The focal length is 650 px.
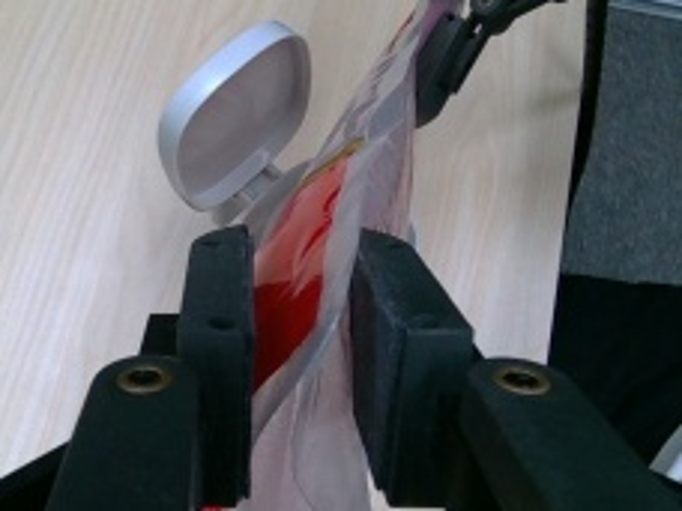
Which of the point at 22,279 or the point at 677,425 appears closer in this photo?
the point at 22,279

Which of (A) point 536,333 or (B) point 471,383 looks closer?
(B) point 471,383

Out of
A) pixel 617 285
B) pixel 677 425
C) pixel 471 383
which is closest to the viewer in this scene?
pixel 471 383

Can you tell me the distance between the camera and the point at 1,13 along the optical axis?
45.0 centimetres

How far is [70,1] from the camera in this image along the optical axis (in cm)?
45.8

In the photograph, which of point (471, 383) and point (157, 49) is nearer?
point (471, 383)

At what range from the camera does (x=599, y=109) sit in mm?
1191

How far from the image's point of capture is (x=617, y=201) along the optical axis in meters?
1.122

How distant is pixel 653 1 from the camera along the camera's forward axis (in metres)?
1.277

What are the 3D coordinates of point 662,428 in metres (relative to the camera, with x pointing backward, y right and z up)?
(-0.439, 0.203, -0.111)

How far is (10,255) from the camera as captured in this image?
38.5 centimetres

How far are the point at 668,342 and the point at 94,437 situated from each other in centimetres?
47.0

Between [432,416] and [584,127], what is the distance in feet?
1.326

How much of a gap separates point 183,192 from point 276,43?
0.068 m

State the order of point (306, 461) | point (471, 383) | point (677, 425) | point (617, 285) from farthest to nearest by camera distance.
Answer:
point (617, 285) > point (677, 425) > point (306, 461) > point (471, 383)

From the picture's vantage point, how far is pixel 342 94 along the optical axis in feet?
1.465

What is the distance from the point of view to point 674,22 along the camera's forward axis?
1275mm

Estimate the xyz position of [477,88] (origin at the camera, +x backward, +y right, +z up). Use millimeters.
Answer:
(-454, 88, 111)

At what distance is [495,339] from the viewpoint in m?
0.392

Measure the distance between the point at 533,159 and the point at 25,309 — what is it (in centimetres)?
33.3

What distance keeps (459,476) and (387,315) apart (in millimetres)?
22

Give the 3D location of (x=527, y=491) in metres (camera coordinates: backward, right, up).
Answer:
(-0.064, 0.018, -0.023)

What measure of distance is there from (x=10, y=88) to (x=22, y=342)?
18.4 centimetres
